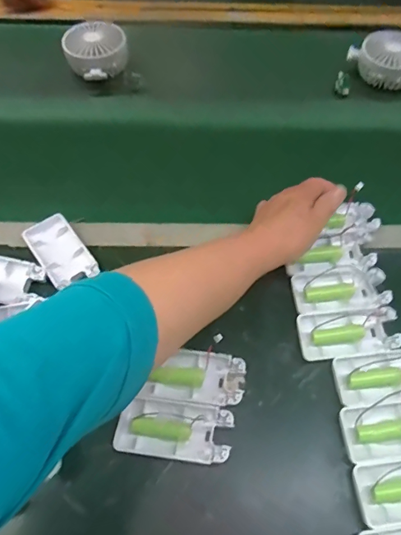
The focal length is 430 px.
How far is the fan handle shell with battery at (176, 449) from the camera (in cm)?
36.7
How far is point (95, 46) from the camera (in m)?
0.591
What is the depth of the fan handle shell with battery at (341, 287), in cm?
43.8
